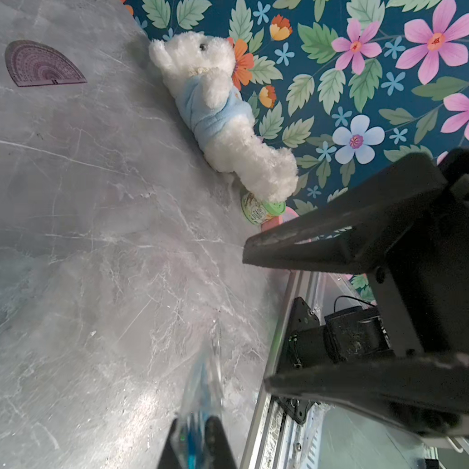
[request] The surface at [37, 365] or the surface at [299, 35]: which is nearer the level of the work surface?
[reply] The surface at [37, 365]
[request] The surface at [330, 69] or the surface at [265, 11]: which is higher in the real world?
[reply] The surface at [330, 69]
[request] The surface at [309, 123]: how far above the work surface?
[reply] About 0.125 m
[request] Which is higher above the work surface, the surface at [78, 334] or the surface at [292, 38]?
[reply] The surface at [292, 38]
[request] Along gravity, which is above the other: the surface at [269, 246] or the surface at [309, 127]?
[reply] The surface at [269, 246]
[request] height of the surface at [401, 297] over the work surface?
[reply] About 0.253 m
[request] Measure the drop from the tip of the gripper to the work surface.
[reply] About 0.211 m
